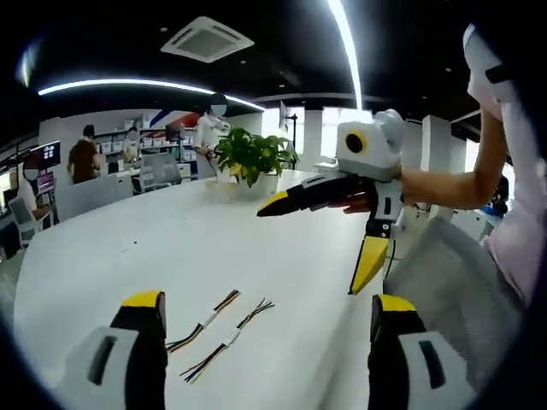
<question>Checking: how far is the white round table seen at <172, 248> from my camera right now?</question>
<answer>I'd estimate 0.397 m.</answer>
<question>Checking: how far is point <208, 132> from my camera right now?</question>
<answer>I'd estimate 1.471 m.</answer>
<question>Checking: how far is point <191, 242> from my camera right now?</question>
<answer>I'd estimate 0.440 m.</answer>
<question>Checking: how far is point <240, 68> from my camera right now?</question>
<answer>I'd estimate 3.214 m.</answer>
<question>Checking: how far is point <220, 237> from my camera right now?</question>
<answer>I'd estimate 0.479 m.</answer>
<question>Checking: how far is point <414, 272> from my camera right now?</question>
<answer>I'd estimate 0.234 m.</answer>
